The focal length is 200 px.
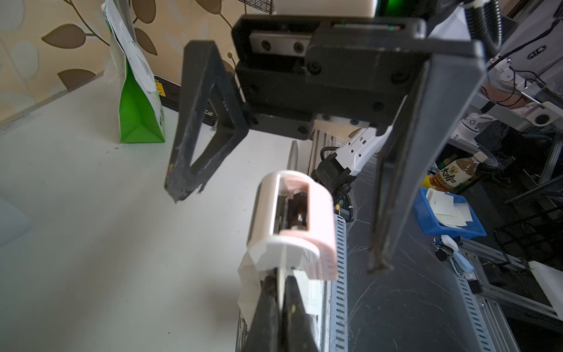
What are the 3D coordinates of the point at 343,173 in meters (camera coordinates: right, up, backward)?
(0.144, 0.003, -0.452)

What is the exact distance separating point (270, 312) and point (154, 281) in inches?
14.69

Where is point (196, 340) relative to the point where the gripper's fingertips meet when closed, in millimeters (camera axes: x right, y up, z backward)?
(-135, -199, -221)

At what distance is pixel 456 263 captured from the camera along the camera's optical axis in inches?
21.28

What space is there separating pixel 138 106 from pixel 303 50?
0.480 m

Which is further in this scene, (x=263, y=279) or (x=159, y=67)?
(x=159, y=67)

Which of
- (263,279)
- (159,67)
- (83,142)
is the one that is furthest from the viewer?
(159,67)

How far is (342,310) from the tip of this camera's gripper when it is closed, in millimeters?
390

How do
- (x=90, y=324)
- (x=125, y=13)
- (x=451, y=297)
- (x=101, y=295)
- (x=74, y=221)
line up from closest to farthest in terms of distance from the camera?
(x=90, y=324), (x=101, y=295), (x=74, y=221), (x=451, y=297), (x=125, y=13)

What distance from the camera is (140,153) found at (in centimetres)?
48.4

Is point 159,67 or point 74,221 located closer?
point 74,221

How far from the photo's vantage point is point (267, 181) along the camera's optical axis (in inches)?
3.86

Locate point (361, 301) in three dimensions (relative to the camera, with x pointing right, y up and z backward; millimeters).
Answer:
(174, -254, -421)

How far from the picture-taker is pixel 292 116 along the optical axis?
0.468ft

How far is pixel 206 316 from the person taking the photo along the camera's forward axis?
0.338m

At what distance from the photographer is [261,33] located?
0.402 feet

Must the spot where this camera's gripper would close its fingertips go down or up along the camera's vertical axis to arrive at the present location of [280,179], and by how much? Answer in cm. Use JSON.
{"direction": "up", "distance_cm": 4.8}

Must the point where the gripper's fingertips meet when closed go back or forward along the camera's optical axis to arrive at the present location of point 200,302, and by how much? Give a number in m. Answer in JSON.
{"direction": "forward", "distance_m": 0.251}

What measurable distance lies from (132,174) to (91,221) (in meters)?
0.114

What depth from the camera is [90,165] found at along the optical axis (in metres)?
0.432

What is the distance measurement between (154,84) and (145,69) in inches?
1.26

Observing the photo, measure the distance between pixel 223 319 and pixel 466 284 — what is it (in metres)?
0.628

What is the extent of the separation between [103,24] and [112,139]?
38.2cm

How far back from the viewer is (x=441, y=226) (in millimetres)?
558

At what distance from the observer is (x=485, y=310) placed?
0.497 meters

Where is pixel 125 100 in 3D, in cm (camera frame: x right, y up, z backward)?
(-33.4, 15.1, -42.2)

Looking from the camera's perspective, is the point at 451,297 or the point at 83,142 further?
the point at 451,297
